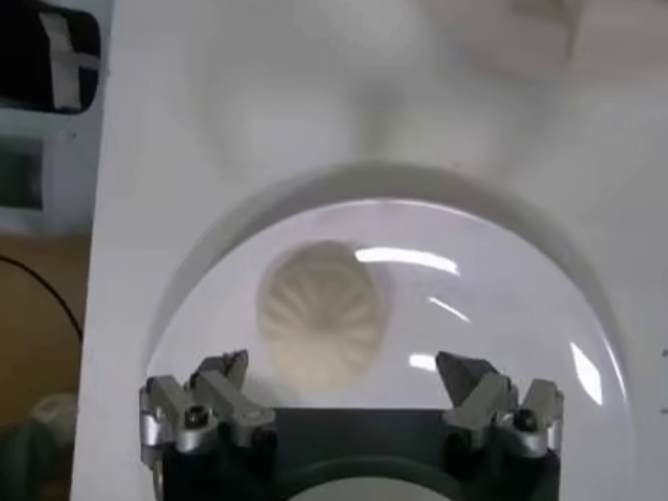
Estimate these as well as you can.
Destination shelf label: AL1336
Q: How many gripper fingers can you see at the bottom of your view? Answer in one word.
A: Two
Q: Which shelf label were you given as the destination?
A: Shelf label AL1336
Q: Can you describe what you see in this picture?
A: A round, pale object with pleats radiating from its centre sits on a shiny white plate on a white table, with my open gripper at the bottom of the view.
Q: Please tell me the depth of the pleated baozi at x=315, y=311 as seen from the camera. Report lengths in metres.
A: About 0.285 meters.
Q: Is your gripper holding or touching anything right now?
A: No, my gripper is open and isn't holding anything.
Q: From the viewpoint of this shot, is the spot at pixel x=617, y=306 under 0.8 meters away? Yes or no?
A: Yes.
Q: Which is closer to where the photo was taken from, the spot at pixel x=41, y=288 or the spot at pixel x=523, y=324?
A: The spot at pixel x=523, y=324.
